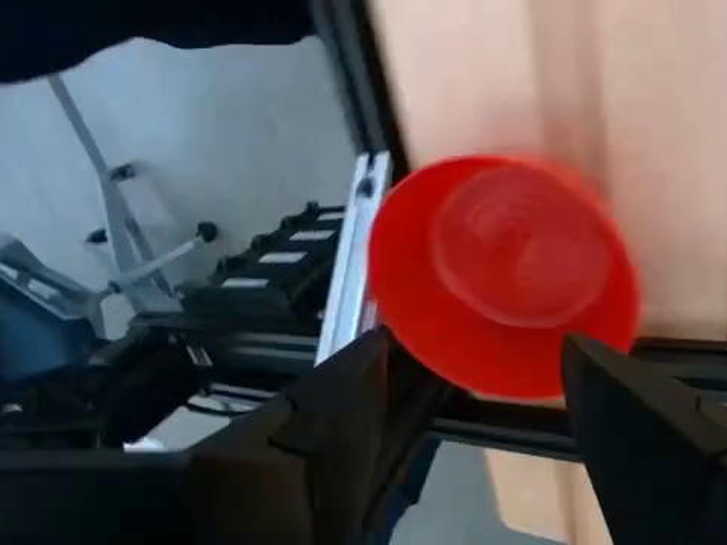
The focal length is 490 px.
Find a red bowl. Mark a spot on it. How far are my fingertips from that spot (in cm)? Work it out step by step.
Where the fingertips would meet: at (480, 357), depth ≈ 10.9 cm
Red bowl: at (503, 273), depth ≈ 25.0 cm
Forward = object depth − fingertip depth = 25.0 − 10.9 = 14.1 cm
Right of the fingertips ≈ 2.5 cm
Down from the fingertips ≈ -1.9 cm
Straight-line distance = √(forward² + right² + down²) = √(14.1² + 2.5² + (-1.9)²) = 14.4 cm
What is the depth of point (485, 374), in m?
0.240
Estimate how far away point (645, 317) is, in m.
0.232
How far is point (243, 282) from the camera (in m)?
0.342
